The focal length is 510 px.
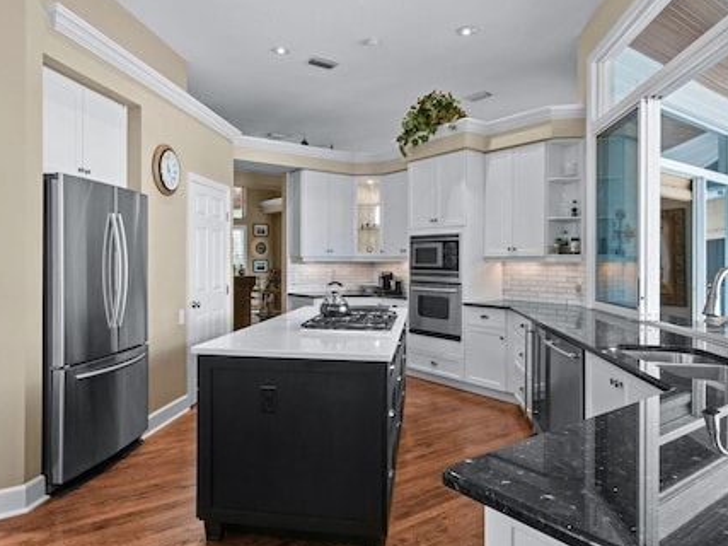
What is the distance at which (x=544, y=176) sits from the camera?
185 inches

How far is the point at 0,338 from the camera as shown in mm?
2501

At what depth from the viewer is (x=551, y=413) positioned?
3403 mm

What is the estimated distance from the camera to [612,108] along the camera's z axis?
3.80 metres

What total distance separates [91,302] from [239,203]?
745cm

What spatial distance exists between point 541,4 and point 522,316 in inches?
92.8

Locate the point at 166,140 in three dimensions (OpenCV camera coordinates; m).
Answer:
(-1.57, -1.05, 3.94)

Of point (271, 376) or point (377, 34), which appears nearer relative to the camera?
point (271, 376)

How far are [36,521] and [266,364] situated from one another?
1.46m

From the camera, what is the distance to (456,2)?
147 inches

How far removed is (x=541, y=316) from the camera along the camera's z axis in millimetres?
3845

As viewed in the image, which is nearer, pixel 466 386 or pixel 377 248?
pixel 466 386

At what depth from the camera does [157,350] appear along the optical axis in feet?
12.9

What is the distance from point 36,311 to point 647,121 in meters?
3.74

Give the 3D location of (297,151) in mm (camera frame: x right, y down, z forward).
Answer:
(-826, -1494, 6194)

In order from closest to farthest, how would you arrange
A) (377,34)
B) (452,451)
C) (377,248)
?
(452,451), (377,34), (377,248)

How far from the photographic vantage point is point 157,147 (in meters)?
3.83

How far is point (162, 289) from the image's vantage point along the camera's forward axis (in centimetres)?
396

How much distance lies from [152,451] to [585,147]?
4129 millimetres

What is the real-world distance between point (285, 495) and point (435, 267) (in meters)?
3.38

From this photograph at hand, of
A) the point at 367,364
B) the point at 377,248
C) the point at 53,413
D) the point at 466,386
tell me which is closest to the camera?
the point at 367,364

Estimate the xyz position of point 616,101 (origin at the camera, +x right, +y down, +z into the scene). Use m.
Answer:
(1.86, -1.27, 3.87)

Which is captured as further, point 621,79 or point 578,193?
point 578,193
